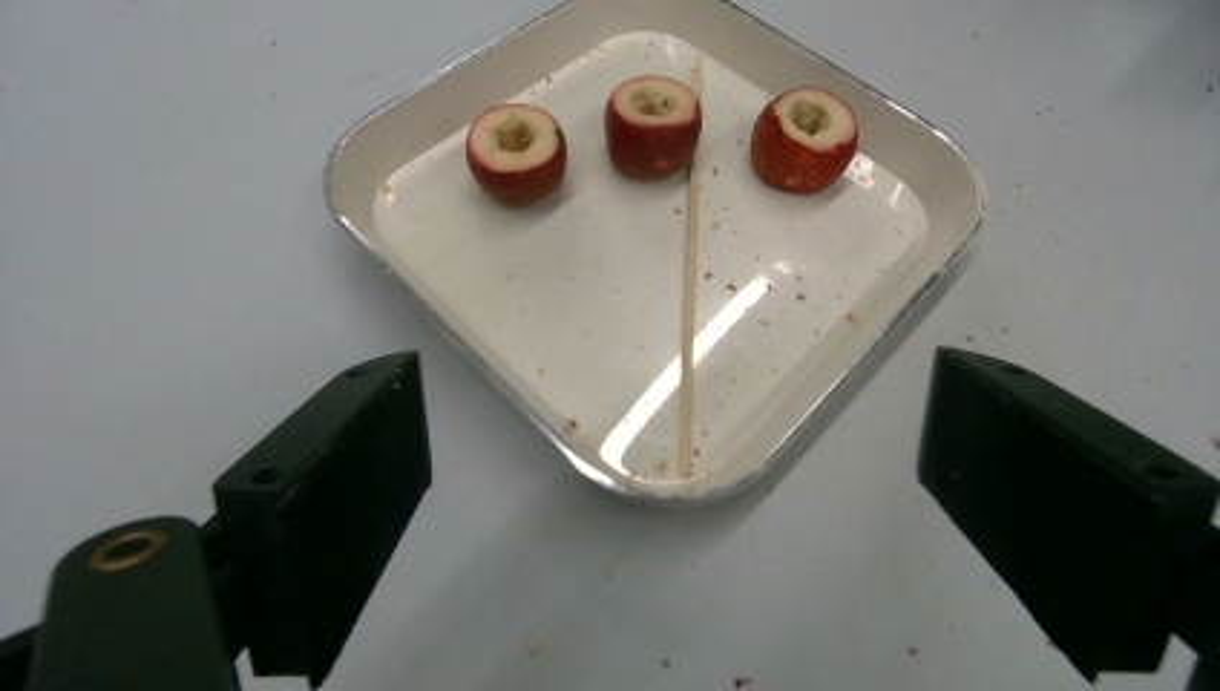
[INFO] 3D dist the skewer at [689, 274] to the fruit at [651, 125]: 1.7 inches
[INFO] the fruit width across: 1.1 inches
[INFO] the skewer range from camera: 7.1 inches
